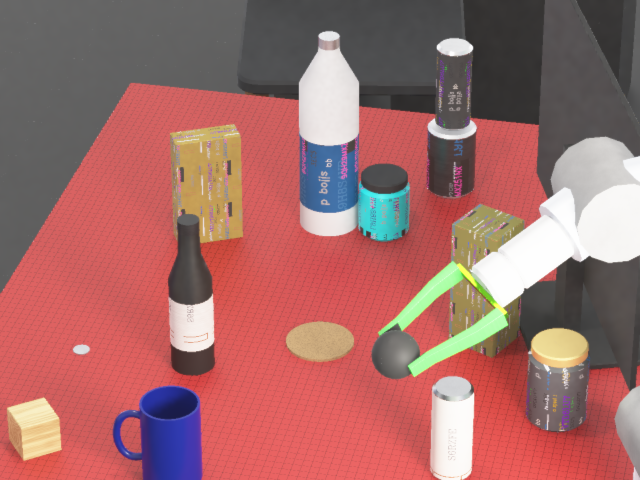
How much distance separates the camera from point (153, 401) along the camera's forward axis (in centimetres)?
319.6

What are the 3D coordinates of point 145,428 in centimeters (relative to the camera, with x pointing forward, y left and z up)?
(315.5, 22.0, -23.8)

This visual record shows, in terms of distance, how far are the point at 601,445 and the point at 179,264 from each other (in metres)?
0.609

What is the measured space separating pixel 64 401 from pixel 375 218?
0.591m

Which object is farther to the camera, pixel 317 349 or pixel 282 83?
pixel 282 83

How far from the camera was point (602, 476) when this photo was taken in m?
3.218

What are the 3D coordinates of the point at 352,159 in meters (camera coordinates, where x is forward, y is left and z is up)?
(3.678, -0.048, 0.119)

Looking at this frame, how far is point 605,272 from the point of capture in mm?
3315

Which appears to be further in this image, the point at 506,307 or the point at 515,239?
the point at 506,307

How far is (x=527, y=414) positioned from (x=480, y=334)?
0.459m

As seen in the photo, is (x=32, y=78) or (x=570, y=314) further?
(x=32, y=78)

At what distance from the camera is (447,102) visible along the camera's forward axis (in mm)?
3748

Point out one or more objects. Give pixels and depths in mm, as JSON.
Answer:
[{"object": "can", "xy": [451, 161], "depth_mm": 3783}, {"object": "bottle", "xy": [191, 303], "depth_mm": 3354}]

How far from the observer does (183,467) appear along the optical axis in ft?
10.411

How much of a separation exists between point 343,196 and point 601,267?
1.665 feet

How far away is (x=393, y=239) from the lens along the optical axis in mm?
3711

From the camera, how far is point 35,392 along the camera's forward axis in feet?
11.096

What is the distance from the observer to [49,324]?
352.5 centimetres
